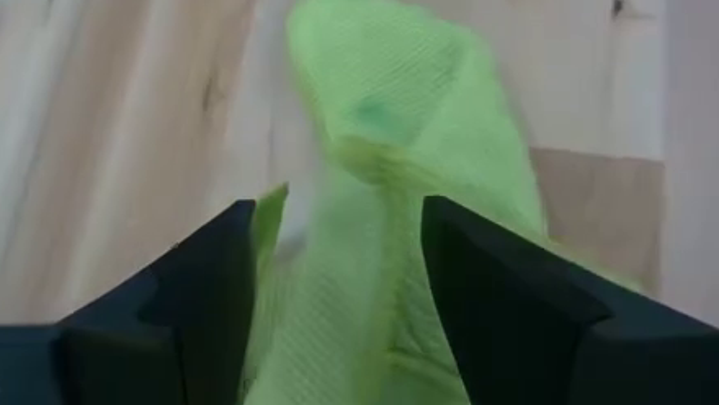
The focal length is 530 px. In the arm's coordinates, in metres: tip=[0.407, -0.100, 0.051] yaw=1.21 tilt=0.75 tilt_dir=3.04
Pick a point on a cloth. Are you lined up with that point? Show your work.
Cloth: pixel (350, 358)
Where the gripper would land, going straight down: (365, 257)
Error right in the image: about -0.004 m
Error up in the image: about -0.027 m
Image right, in the arm's axes = (cos(yaw), sin(yaw)) = (cos(1.21), sin(1.21)) = (0.353, 0.936)
Image up, in the arm's axes = (-sin(yaw), cos(yaw)) = (-0.936, 0.353)
Move = error right * image right + error up * image up = -0.004 * (0.353, 0.936) + (-0.027) * (-0.936, 0.353) = (0.024, -0.013) m
Goal = tip + move = (0.407, -0.100) + (0.024, -0.013) = (0.431, -0.113) m
Length of the move = sqrt(0.024^2 + (-0.013)^2) = 0.027 m
Lined up (within 0.02 m)? 0.027 >= 0.02, so no
